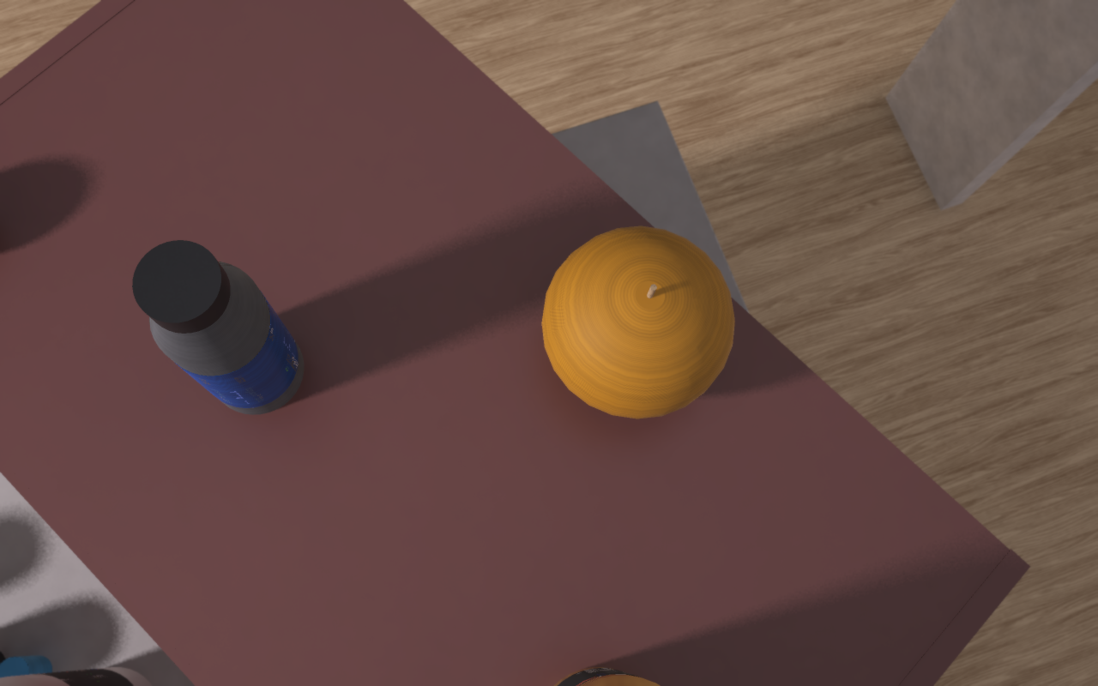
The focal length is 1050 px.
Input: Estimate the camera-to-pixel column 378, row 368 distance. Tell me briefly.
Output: That's 484 mm.
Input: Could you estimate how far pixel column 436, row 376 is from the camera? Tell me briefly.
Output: Maybe 484 mm.
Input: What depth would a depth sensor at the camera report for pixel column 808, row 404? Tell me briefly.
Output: The camera is 489 mm from pixel column 808, row 404.
